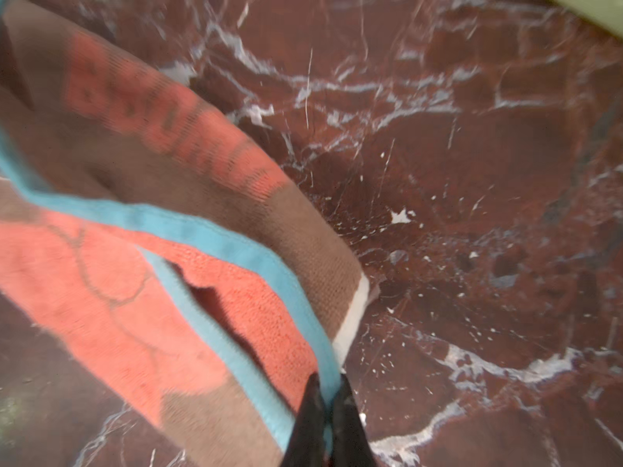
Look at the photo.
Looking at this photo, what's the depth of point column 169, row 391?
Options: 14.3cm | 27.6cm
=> 14.3cm
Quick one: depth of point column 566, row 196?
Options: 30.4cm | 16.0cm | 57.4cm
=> 16.0cm
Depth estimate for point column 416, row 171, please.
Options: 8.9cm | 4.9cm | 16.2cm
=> 16.2cm
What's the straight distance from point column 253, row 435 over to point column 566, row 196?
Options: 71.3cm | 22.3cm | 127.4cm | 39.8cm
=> 22.3cm
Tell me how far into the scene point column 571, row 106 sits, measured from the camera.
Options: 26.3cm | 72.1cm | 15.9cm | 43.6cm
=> 15.9cm
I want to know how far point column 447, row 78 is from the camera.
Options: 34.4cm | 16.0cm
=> 16.0cm
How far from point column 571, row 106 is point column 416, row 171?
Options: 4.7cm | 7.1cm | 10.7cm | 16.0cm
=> 10.7cm
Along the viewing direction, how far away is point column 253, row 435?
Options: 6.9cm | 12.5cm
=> 12.5cm
